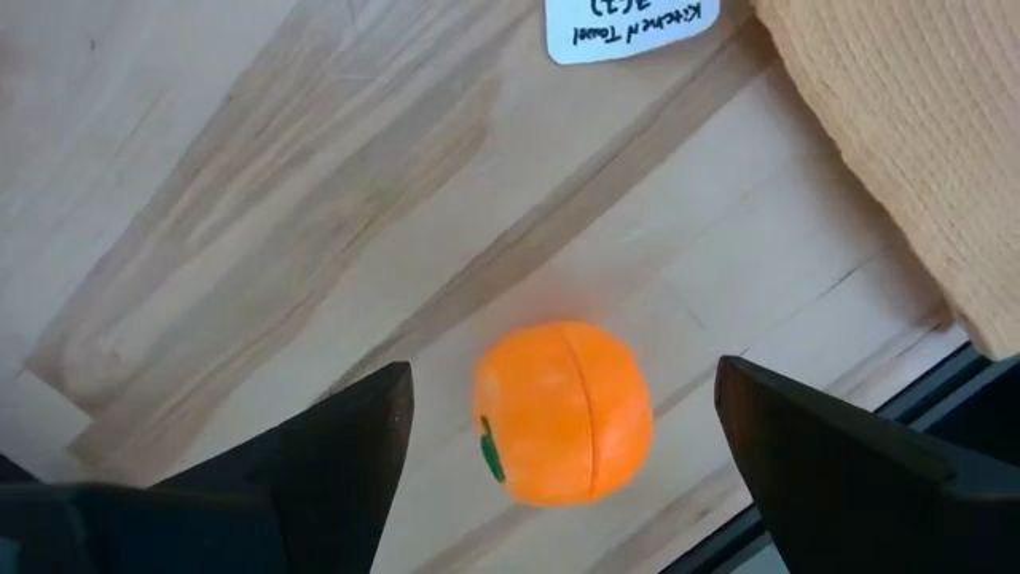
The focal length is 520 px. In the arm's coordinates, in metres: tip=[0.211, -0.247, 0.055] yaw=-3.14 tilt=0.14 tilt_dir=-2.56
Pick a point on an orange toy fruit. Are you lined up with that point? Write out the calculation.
Orange toy fruit: at (561, 413)
Going straight down, the gripper lands at: (533, 319)
Gap right in the image ~ 0.004 m
Gap up in the image ~ -0.018 m
Image right, in the arm's axes = (cos(yaw), sin(yaw)) = (cos(-3.14), sin(-3.14)) = (-1.000, -0.002)
Image up, in the arm's axes = (-sin(yaw), cos(yaw)) = (0.002, -1.000)
Move = gap right * image right + gap up * image up = 0.004 * (-1.000, -0.002) + (-0.018) * (0.002, -1.000) = (-0.004, 0.018) m
Goal = tip + move = (0.211, -0.247) + (-0.004, 0.018) = (0.207, -0.229) m
Distance to move = sqrt((-0.004)**2 + 0.018**2) = 0.018 m
Lined up (within 0.02 m)? 0.018 < 0.02, so yes
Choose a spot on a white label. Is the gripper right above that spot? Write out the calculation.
White label: at (631, 26)
Going straight down, the gripper lands at: (533, 319)
Gap right in the image ~ 0.031 m
Gap up in the image ~ 0.082 m
Image right, in the arm's axes = (cos(yaw), sin(yaw)) = (cos(-3.14), sin(-3.14)) = (-1.000, -0.002)
Image up, in the arm's axes = (-sin(yaw), cos(yaw)) = (0.002, -1.000)
Move = gap right * image right + gap up * image up = 0.031 * (-1.000, -0.002) + 0.082 * (0.002, -1.000) = (-0.031, -0.082) m
Goal = tip + move = (0.211, -0.247) + (-0.031, -0.082) = (0.180, -0.329) m
Distance to move = sqrt((-0.031)**2 + (-0.082)**2) = 0.088 m
Lined up (within 0.02 m)? 0.088 >= 0.02, so no
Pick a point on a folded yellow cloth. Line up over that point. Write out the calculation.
Folded yellow cloth: at (899, 152)
Going straight down, the gripper lands at: (533, 319)
Gap right in the image ~ 0.109 m
Gap up in the image ~ 0.047 m
Image right, in the arm's axes = (cos(yaw), sin(yaw)) = (cos(-3.14), sin(-3.14)) = (-1.000, -0.002)
Image up, in the arm's axes = (-sin(yaw), cos(yaw)) = (0.002, -1.000)
Move = gap right * image right + gap up * image up = 0.109 * (-1.000, -0.002) + 0.047 * (0.002, -1.000) = (-0.109, -0.047) m
Goal = tip + move = (0.211, -0.247) + (-0.109, -0.047) = (0.102, -0.294) m
Distance to move = sqrt((-0.109)**2 + (-0.047)**2) = 0.119 m
Lined up before the move (within 0.02 m)? 0.119 >= 0.02, so no
